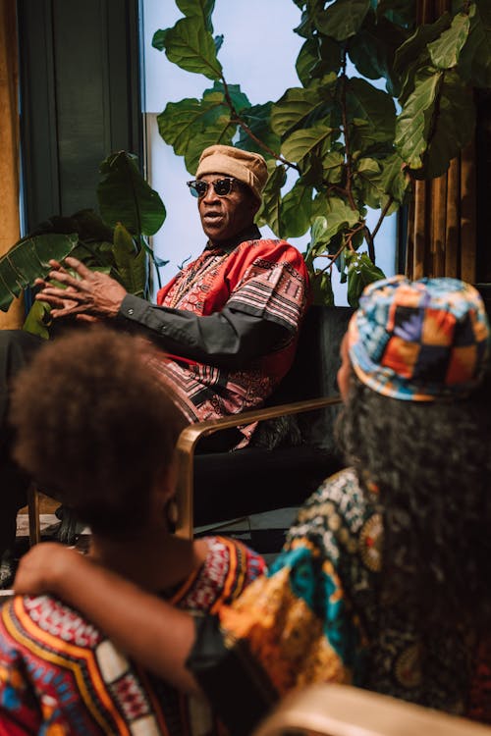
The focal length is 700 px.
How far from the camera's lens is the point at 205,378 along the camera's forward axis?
1.98 metres

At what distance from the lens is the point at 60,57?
333 cm

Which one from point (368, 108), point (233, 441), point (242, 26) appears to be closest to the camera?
point (233, 441)

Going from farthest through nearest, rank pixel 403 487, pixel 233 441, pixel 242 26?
pixel 242 26, pixel 233 441, pixel 403 487

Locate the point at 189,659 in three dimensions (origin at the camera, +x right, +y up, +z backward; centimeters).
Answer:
(-5, -28, -67)

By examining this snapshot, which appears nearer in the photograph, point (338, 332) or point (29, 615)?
point (29, 615)

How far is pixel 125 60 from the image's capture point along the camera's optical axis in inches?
131

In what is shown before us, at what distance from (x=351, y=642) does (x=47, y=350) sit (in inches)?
17.2

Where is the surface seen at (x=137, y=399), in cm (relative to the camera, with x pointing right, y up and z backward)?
(-11, -3, -71)

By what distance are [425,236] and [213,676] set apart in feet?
7.76

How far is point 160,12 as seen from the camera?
3.35 m

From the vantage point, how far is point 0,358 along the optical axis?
1.79m

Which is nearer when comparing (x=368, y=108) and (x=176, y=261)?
(x=368, y=108)

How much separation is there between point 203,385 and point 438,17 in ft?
5.56

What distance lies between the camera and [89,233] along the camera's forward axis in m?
2.76

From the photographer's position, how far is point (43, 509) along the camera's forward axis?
10.0ft

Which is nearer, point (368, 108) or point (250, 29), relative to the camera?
point (368, 108)

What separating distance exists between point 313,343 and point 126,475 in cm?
143

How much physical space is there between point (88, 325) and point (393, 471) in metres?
1.53

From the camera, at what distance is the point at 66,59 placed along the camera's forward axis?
3.33 metres

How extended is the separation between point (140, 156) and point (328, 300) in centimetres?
133

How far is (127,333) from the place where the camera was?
6.66 feet

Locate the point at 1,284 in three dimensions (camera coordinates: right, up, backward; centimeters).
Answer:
(-91, 31, -259)
